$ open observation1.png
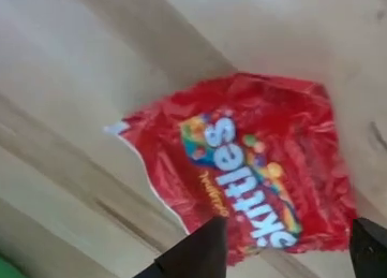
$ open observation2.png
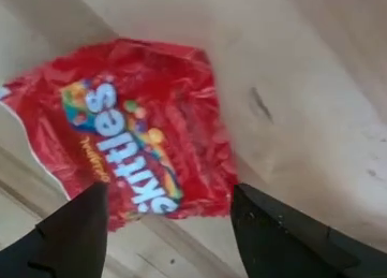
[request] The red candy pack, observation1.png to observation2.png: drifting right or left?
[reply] Left.
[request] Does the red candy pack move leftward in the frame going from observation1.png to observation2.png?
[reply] Yes.
